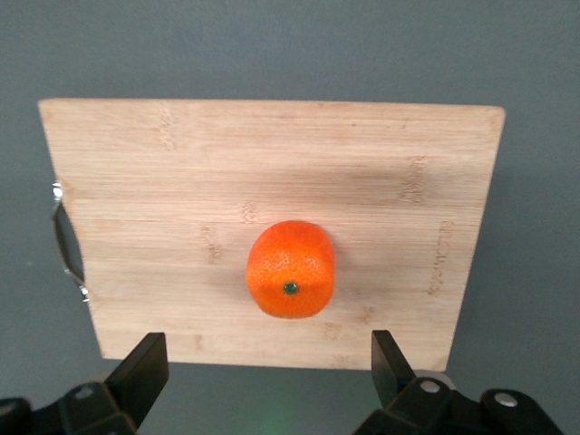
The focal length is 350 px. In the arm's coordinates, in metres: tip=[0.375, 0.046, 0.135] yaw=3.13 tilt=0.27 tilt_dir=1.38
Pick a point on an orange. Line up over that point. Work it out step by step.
Orange: pixel (291, 258)
Spot straight below the gripper: (282, 275)
Gap right in the image ≈ 0.006 m
Gap up in the image ≈ 0.010 m
Image right, in the arm's axes = (cos(yaw), sin(yaw)) = (cos(3.13), sin(3.13)) = (-1.000, 0.012)
Image up, in the arm's axes = (-sin(yaw), cos(yaw)) = (-0.012, -1.000)
Move = gap right · image right + gap up · image up = 0.006 · (-1.000, 0.012) + 0.010 · (-0.012, -1.000) = (-0.006, -0.010) m
New position = tip + move = (0.375, 0.046) + (-0.006, -0.010) = (0.369, 0.036) m
Distance to move = √((-0.006)² + (-0.010)²) = 0.012 m
Lined up already (within 0.02 m)? 0.012 < 0.02, so yes
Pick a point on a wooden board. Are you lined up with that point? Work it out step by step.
Wooden board: pixel (174, 183)
Spot straight below the gripper: (282, 275)
Gap right in the image ≈ -0.086 m
Gap up in the image ≈ 0.050 m
Image right, in the arm's axes = (cos(yaw), sin(yaw)) = (cos(3.13), sin(3.13)) = (-1.000, 0.012)
Image up, in the arm's axes = (-sin(yaw), cos(yaw)) = (-0.012, -1.000)
Move = gap right · image right + gap up · image up = -0.086 · (-1.000, 0.012) + 0.050 · (-0.012, -1.000) = (0.085, -0.051) m
New position = tip + move = (0.375, 0.046) + (0.085, -0.051) = (0.460, -0.005) m
Distance to move = √(0.085² + (-0.051)²) = 0.099 m
Lined up (within 0.02 m)? 0.099 ≥ 0.02, so no
